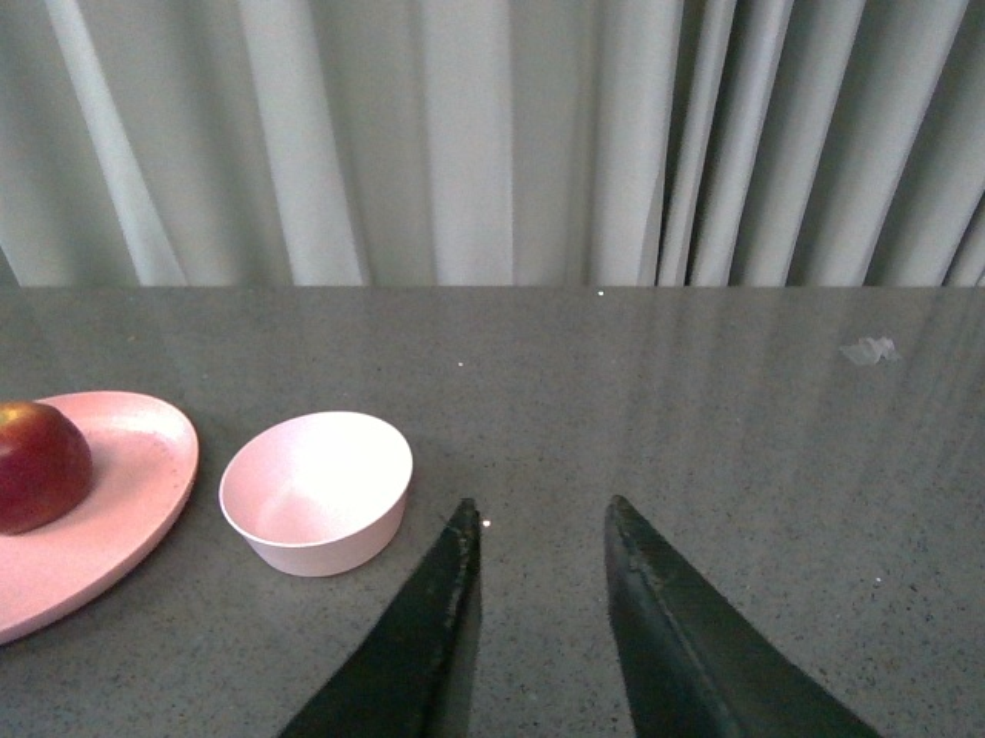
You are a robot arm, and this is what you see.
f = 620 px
<question>Gripper-to-plate near 59,565 alignment offset, please. (in cm)</question>
<answer>left by 27.6 centimetres, down by 21.9 centimetres</answer>
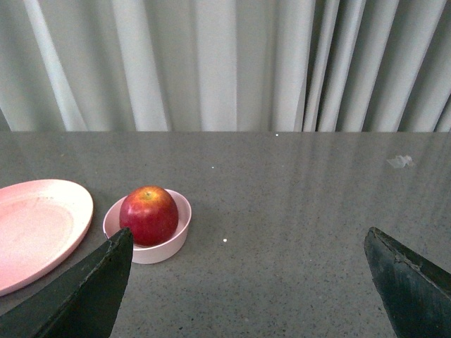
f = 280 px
<question>Gripper-to-bowl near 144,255 alignment offset, please. (in cm)</question>
<answer>left by 11.0 centimetres, down by 19.6 centimetres</answer>
